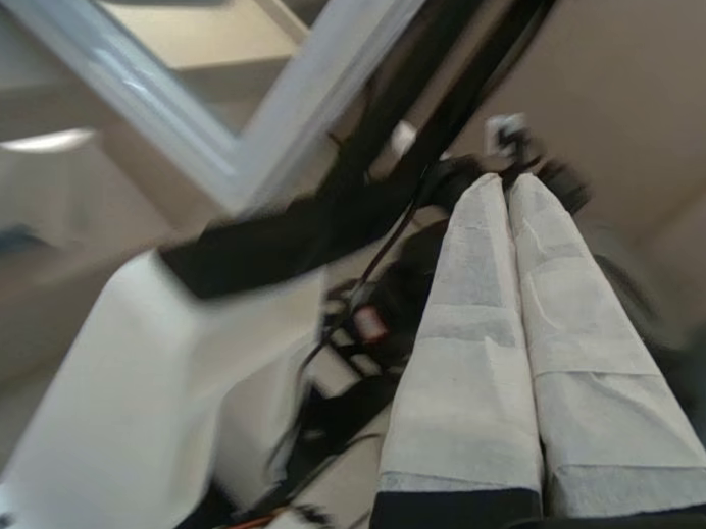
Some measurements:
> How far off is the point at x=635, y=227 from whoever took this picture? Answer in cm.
176.4 cm or so.
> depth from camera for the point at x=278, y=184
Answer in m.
That's 0.700 m.
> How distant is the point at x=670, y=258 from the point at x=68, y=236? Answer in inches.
About 56.7 in apart.
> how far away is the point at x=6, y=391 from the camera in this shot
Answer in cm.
It's 126.5 cm away.
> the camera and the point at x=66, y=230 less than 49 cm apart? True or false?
False
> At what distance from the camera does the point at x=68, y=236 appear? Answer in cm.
114.2 cm.
